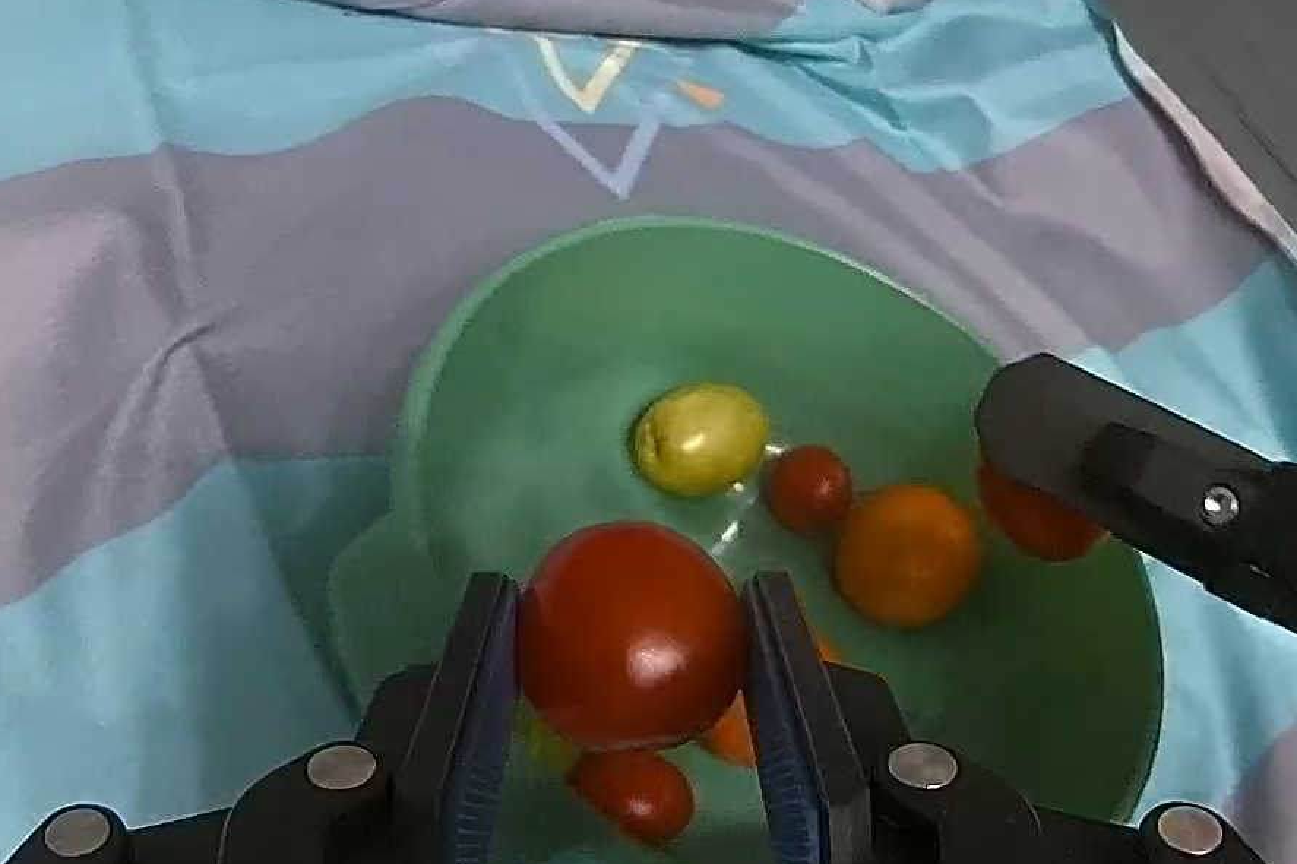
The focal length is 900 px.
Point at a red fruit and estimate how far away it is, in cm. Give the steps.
Location: (807, 487)
Endpoints: (807, 445), (807, 535)
Apparent size = 535 − 445 = 90 px
True size ≈ 3.0 cm
Distance from the camera = focal length × true size / apparent size = 900 × 3.0 / 90 = 30.0 cm
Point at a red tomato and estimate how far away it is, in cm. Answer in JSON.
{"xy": [629, 652], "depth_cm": 10.6}
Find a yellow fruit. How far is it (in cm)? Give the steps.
Location: (702, 442)
Endpoints: (630, 440), (768, 440)
Apparent size = 768 − 630 = 138 px
True size ≈ 4.4 cm
Distance from the camera = focal length × true size / apparent size = 900 × 4.4 / 138 = 28.7 cm
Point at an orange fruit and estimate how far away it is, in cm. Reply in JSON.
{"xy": [905, 547], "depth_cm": 26.0}
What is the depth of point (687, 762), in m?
0.224
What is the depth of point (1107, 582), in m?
0.232
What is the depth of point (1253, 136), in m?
0.546
